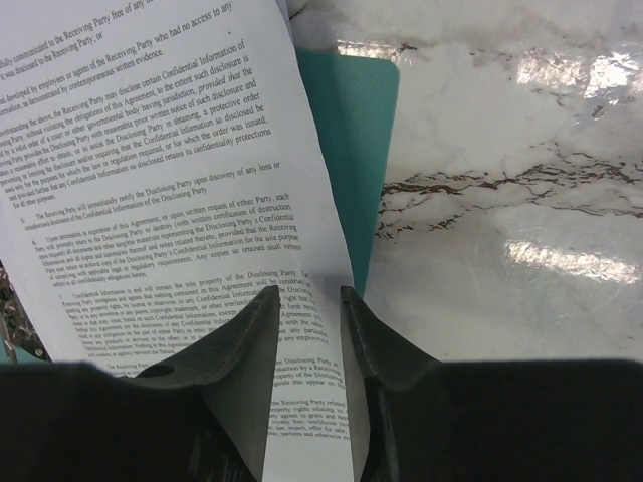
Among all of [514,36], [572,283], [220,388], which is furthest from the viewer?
[572,283]

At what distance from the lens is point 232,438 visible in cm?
7.2

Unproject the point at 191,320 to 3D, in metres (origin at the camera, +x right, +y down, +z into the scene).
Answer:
(-0.073, 0.043, 0.217)

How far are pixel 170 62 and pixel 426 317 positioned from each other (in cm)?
15.3

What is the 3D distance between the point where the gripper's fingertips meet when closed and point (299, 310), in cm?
4.3

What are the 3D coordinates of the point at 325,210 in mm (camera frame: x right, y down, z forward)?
(0, -14, 166)

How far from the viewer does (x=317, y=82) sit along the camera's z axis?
0.485ft

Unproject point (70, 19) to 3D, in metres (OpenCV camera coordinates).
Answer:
(-0.113, -0.099, 0.173)

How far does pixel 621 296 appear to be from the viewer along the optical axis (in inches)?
5.51

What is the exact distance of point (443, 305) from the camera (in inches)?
6.44

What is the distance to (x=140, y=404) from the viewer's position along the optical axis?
0.043m

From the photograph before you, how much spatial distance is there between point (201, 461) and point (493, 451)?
0.162ft

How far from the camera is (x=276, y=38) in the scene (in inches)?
5.79

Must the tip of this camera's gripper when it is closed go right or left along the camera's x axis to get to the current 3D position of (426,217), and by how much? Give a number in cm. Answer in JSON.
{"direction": "right", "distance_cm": 4.6}

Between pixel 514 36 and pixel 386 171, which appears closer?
pixel 514 36

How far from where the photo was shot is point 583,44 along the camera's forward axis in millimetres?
118

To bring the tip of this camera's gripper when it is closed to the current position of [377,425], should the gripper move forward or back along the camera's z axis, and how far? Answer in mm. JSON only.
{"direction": "back", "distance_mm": 97}

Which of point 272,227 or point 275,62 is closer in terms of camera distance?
point 275,62

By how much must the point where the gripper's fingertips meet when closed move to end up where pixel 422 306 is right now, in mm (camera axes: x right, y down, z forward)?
(48, 7, 18)

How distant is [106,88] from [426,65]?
14.4cm

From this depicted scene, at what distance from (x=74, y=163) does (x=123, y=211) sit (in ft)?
0.115

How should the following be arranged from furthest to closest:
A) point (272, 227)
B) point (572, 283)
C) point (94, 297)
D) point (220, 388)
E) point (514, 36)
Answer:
point (94, 297) → point (272, 227) → point (572, 283) → point (514, 36) → point (220, 388)

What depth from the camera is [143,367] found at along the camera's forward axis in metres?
0.248

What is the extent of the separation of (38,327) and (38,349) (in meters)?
0.023

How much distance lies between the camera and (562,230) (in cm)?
13.9

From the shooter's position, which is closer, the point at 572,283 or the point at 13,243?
the point at 572,283

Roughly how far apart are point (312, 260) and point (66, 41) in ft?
0.494
